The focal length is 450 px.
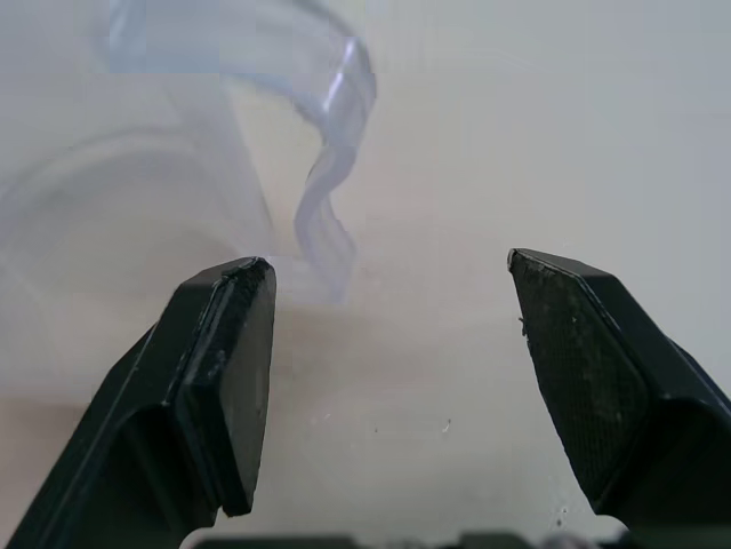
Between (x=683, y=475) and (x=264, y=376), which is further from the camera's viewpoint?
(x=264, y=376)

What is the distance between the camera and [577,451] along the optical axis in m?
0.07

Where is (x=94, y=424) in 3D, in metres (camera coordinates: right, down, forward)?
(-0.033, 0.019, 0.055)

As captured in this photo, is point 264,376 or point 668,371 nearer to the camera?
point 668,371

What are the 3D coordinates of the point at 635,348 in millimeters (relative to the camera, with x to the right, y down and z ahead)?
(37, 10, 60)

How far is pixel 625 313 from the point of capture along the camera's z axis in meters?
0.07

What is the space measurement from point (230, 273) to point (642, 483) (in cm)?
6.9

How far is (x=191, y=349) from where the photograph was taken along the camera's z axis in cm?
6.1

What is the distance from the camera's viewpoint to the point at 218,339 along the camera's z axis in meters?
0.06

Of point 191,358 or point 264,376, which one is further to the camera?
point 264,376

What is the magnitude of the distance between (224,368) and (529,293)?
62 millimetres

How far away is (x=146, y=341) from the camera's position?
0.206 feet

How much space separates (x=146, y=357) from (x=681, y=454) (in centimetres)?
7.1

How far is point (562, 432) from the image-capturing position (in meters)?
0.08

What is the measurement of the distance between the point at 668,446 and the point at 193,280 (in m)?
0.07

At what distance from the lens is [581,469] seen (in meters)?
0.07

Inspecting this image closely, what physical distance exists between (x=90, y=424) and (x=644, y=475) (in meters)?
0.07

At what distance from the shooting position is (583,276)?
71 mm

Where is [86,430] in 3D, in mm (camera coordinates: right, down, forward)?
(-34, 20, 55)

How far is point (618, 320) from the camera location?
64 mm
